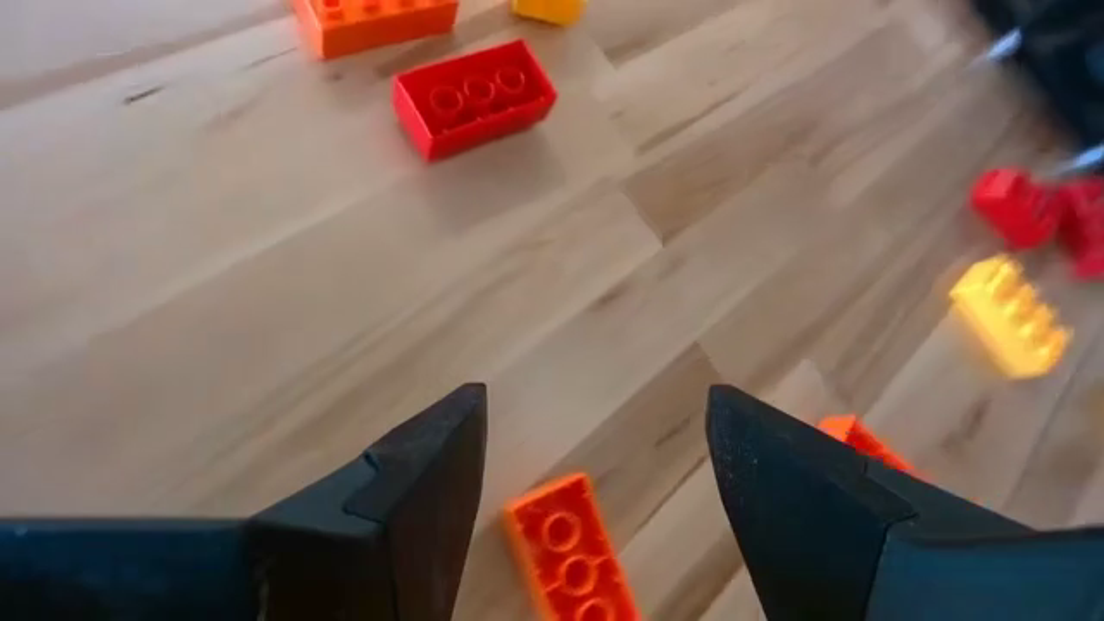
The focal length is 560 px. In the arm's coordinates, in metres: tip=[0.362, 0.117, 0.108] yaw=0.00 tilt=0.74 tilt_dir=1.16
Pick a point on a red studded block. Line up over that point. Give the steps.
Red studded block: pixel (473, 97)
Where the gripper would land: (477, 456)
Offset right in the picture ≈ -0.013 m
Offset up in the picture ≈ 0.147 m
Picture right, in the arm's axes = (cos(yaw), sin(yaw)) = (cos(0.00), sin(0.00)) = (1.000, 0.000)
Picture up, in the arm's axes = (-sin(yaw), cos(yaw)) = (0.000, 1.000)
Move = offset right × picture right + offset up × picture up = -0.013 × (1.000, 0.000) + 0.147 × (0.000, 1.000) = (-0.013, 0.147) m
Goal = tip + move = (0.362, 0.117) + (-0.013, 0.147) = (0.349, 0.264) m
Distance to move = √((-0.013)² + 0.147²) = 0.148 m
Already lined up (within 0.02 m)? 0.148 ≥ 0.02, so no
